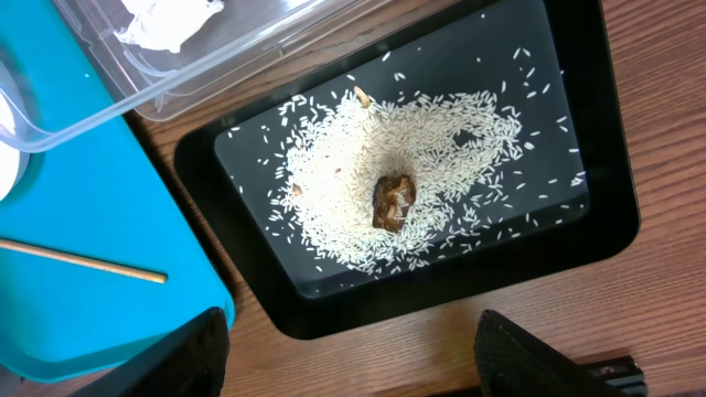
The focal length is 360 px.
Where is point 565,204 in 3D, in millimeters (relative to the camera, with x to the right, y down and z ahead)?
(161, 6, 265)

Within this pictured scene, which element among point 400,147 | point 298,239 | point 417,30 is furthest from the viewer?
point 298,239

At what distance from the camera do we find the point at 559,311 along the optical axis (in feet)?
1.00

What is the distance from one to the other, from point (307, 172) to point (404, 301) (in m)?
0.13

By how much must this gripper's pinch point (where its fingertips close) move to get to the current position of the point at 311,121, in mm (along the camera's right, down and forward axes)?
(-28, -89, 165)

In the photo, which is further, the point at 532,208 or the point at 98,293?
the point at 98,293

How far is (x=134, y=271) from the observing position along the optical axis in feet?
1.10

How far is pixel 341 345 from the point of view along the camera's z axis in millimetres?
346

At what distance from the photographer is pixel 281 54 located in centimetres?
24.5

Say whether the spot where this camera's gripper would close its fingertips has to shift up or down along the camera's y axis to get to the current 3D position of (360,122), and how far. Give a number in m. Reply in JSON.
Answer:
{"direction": "up", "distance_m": 0.088}

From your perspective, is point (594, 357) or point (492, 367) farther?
point (594, 357)

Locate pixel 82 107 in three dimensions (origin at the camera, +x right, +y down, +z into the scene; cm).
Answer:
(-20.9, -7.0, 27.7)

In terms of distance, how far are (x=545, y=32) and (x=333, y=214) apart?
7.49 inches

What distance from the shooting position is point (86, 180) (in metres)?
0.30

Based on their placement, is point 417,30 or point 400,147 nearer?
point 417,30

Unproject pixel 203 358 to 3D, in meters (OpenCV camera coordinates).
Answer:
(-0.033, 0.037, 0.080)

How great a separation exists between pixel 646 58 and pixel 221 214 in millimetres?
309

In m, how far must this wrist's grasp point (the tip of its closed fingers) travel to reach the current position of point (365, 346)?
0.27

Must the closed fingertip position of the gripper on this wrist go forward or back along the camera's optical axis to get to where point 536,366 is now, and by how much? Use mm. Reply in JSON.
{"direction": "back", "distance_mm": 30}

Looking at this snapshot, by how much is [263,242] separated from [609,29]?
0.29 m

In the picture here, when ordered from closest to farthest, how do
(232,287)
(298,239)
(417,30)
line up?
(417,30)
(298,239)
(232,287)

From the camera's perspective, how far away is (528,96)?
0.24 m

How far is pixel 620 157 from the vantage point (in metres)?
0.22

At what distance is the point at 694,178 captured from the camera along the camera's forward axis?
0.818 ft

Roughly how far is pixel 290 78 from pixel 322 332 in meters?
0.20

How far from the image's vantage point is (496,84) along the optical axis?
0.776 feet

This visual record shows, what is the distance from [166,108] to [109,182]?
0.09 metres
